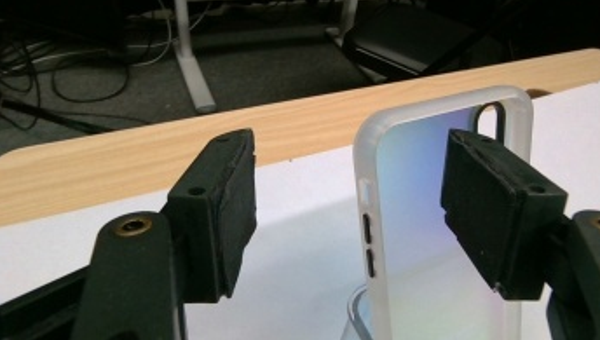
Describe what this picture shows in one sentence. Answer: A black two-jaw gripper is positioned around an upright, translucent phone case with an iridescent back, above a table covered in white.
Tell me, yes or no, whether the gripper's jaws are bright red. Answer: No, they're black.
closer one? the case at [428, 238] / the surface at [340, 231] Answer: case at [428, 238]
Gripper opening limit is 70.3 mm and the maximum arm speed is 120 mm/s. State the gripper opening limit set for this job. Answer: 70.3 mm
Camera-to-surface at [6, 81] range in m? Leave out the unit. Answer: 1.419
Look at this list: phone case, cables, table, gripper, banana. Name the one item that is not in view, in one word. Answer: Banana
Tell me how far into the scene the surface at [75, 114] sits, measured from the camera. Give it in m. Leave out the unit. Answer: 1.327
What's the depth to the surface at [349, 20] in m? Leave out the unit. Answer: 1.719
